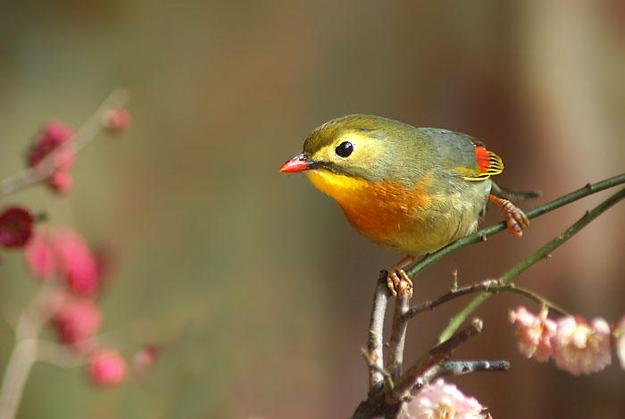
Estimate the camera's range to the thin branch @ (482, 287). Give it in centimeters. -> 26.7 centimetres
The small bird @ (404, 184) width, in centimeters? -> 6.1 centimetres
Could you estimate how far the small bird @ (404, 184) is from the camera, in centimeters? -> 34.9 centimetres
